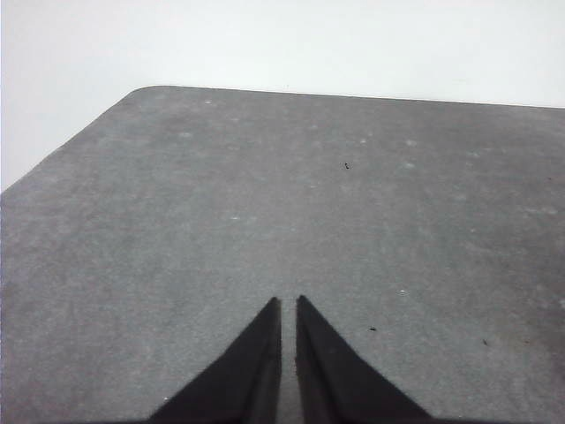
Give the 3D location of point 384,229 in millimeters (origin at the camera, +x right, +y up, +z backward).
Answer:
(88, -15, -370)

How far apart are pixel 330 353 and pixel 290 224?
28.3 cm

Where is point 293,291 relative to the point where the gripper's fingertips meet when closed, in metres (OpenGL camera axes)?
(0.002, -0.029, -0.173)

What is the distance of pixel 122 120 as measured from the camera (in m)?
0.575

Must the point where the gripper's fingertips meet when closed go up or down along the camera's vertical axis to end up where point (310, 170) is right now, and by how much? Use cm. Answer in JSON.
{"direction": "up", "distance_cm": 7.8}

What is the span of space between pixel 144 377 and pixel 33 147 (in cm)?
68.6

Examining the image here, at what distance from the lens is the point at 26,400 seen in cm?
21.7

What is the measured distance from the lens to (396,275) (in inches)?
12.46

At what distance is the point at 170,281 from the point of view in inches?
11.84

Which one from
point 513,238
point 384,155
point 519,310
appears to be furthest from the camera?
point 384,155

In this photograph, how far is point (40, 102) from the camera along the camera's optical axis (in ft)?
2.335

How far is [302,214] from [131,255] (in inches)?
6.17

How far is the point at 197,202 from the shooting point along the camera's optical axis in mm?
395

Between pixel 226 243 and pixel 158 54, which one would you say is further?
pixel 158 54

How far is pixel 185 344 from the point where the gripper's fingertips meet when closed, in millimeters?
156

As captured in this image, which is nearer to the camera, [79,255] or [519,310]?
[519,310]

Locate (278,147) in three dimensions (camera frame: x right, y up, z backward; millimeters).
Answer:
(-14, 83, -513)

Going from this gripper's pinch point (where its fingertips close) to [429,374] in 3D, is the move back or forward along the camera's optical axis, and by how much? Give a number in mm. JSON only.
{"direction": "forward", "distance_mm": 119}

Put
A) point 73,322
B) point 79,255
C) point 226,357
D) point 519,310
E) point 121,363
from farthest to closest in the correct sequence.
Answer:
point 79,255 > point 519,310 > point 73,322 > point 121,363 > point 226,357

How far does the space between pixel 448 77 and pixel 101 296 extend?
0.648 meters

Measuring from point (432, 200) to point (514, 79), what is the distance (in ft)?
1.394

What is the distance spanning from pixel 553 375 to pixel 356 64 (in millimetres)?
566

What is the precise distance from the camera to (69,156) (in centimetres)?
46.6

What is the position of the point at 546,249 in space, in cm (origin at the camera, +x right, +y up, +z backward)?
(22.6, -3.3, -35.4)

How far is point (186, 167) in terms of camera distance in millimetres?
457

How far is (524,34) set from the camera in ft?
2.148
